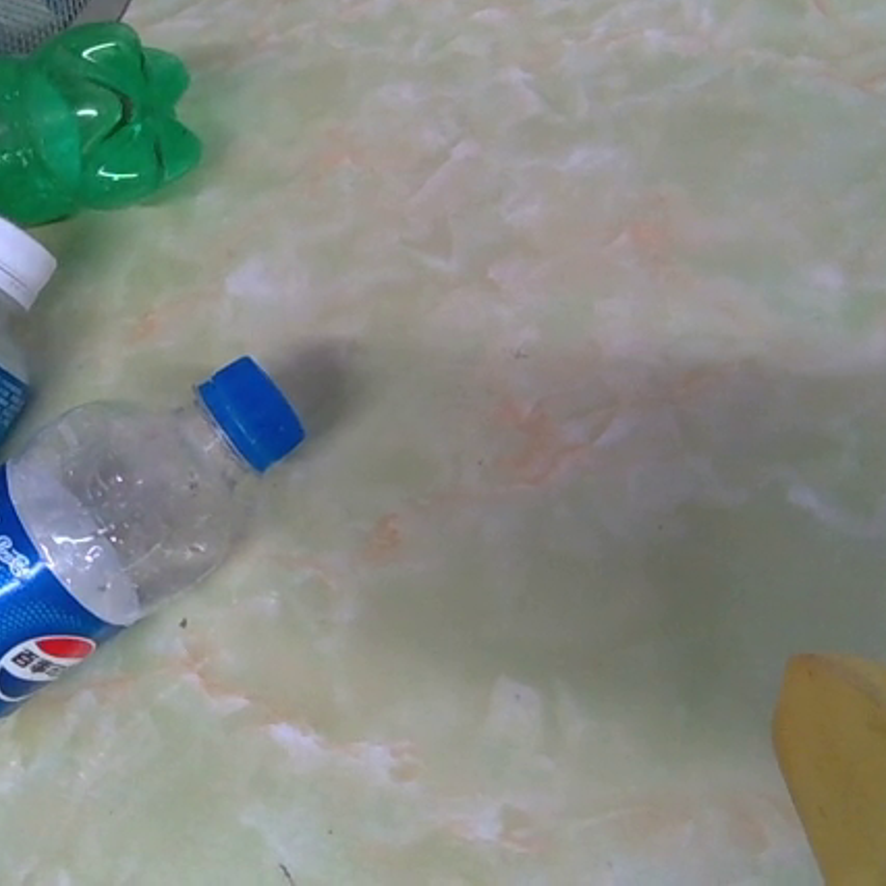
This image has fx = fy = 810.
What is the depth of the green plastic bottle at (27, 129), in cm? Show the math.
True size ≈ 5.8 cm
Endpoints: (12, 58), (48, 222)
Size in the image = √((48 - 12)² + (222 - 58)²) = 168 px
Distance = focal length × true size / size in the image = 810 × 5.8 / 168 = 28.0 cm
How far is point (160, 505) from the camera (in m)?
0.208
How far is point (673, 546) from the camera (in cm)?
20.2
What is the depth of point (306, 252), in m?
0.280
